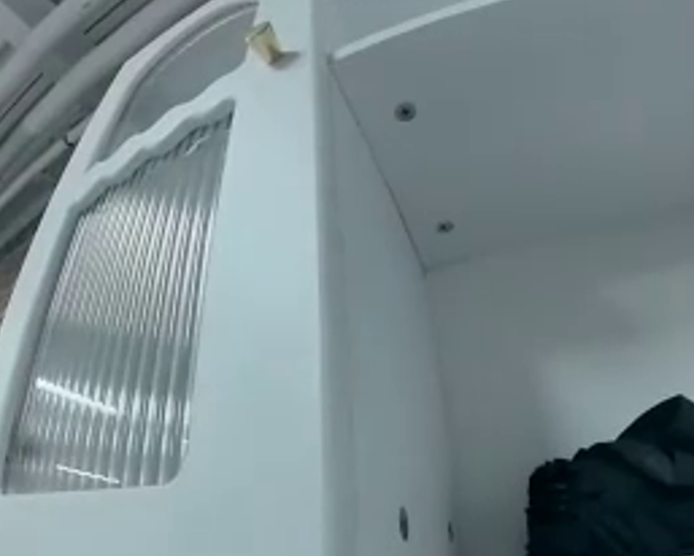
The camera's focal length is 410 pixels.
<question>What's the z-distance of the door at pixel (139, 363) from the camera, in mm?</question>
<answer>189 mm.</answer>
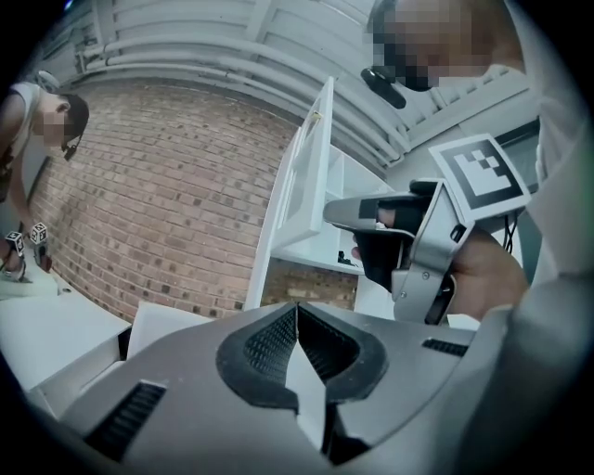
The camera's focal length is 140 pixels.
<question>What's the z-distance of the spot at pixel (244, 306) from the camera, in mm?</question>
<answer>659 mm.</answer>
